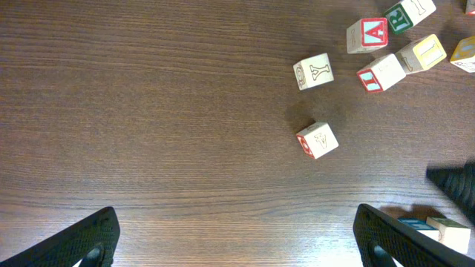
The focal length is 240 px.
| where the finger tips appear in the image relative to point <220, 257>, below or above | above |
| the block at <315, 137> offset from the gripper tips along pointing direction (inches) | 6.4 |
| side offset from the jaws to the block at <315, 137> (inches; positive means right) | +3.4 |
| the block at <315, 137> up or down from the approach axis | down |
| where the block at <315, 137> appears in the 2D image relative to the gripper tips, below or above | above |
